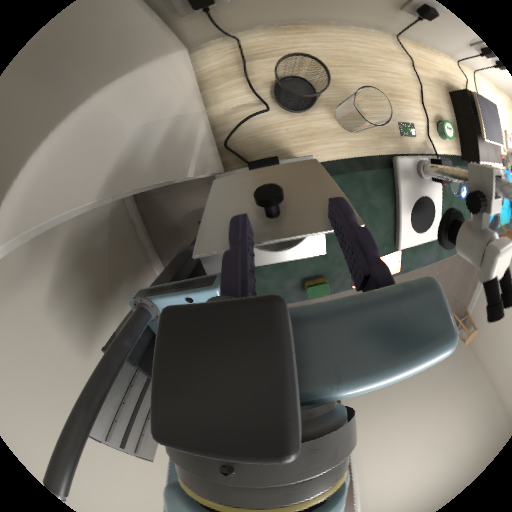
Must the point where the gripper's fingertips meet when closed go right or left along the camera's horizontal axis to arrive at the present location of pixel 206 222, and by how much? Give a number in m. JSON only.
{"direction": "left", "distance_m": 0.041}

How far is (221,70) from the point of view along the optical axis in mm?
237

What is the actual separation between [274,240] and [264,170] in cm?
11.6

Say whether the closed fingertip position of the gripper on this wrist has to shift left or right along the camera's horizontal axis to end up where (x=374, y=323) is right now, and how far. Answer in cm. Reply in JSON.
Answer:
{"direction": "right", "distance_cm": 3.8}

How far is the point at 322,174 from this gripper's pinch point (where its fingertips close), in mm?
108

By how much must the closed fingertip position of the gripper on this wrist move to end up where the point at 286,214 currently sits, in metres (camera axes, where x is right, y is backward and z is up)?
(0.027, -0.025, 0.011)

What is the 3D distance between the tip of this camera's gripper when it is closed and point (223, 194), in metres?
0.09

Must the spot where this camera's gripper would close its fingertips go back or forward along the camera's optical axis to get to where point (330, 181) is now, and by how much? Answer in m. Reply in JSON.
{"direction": "forward", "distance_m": 0.043}

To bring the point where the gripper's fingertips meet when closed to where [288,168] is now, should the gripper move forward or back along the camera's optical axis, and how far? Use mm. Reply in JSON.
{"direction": "forward", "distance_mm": 77}

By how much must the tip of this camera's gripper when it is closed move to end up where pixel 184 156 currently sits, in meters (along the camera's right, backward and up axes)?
(-0.074, -0.057, 0.086)

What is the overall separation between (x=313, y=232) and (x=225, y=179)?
13.7cm

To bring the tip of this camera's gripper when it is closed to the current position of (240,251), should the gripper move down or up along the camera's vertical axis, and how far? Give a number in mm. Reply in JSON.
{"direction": "down", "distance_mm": 19}

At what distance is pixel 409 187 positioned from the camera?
11.58 inches

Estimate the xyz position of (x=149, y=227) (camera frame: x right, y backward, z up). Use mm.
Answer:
(-767, -1201, 205)

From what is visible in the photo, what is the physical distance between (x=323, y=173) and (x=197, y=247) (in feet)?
0.47

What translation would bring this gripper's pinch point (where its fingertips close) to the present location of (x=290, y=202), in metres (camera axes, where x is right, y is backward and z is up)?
(0.032, -0.034, 0.023)

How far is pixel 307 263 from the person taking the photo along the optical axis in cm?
41.5

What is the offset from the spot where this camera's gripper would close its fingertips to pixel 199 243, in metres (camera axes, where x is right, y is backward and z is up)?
(-0.042, -0.028, -0.012)

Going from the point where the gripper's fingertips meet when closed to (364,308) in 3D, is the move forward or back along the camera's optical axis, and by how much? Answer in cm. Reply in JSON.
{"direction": "back", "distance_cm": 6.7}

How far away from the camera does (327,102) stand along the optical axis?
259 millimetres
